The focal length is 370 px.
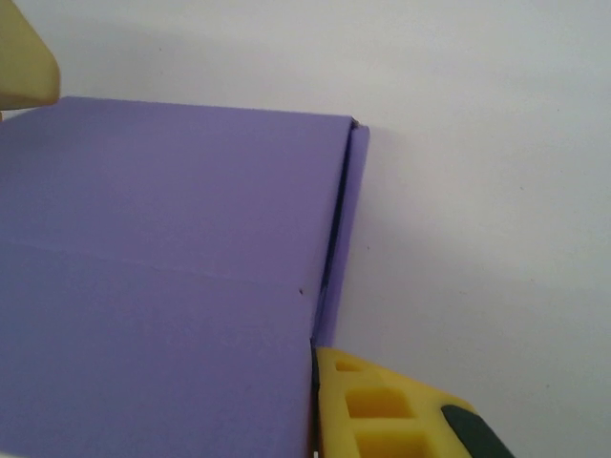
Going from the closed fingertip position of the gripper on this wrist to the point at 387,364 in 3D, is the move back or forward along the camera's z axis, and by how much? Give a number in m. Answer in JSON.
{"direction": "forward", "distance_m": 0.057}

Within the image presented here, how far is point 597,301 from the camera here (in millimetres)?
156

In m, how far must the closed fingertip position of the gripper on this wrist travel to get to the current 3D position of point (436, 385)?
0.08

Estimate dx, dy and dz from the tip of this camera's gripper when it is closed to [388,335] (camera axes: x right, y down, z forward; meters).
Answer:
(0.033, 0.009, 0.063)

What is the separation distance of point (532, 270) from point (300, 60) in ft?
0.59

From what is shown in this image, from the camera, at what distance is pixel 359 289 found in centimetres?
16.6

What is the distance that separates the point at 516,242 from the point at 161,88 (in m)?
0.22

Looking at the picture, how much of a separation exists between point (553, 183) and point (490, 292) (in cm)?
6.9

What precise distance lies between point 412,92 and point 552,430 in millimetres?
178

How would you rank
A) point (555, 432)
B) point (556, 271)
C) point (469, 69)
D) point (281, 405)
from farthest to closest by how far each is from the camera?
point (469, 69) → point (556, 271) → point (555, 432) → point (281, 405)

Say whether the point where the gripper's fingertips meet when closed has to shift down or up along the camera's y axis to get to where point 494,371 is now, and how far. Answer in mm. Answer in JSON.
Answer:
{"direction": "down", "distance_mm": 21}

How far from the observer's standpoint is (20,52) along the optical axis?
0.12 meters

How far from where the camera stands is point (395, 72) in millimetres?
228

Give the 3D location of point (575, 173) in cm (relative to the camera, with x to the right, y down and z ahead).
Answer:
(13.4, -2.8, 18.5)

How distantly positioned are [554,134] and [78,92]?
28.8 centimetres

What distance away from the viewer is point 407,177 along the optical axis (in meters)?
0.19

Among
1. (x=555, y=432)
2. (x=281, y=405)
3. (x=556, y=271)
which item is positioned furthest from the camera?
(x=556, y=271)

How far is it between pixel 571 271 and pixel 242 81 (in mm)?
206

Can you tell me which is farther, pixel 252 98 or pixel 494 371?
pixel 252 98

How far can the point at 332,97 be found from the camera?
8.73 inches

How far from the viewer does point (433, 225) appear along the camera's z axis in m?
0.18

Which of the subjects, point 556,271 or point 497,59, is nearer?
point 556,271

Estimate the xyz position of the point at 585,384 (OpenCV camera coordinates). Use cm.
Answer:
(10.7, 6.0, 14.2)

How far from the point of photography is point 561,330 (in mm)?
152

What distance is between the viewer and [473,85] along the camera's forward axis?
218 millimetres

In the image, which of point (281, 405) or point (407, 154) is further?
point (407, 154)

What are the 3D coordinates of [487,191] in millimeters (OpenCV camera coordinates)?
(89, -18, 184)
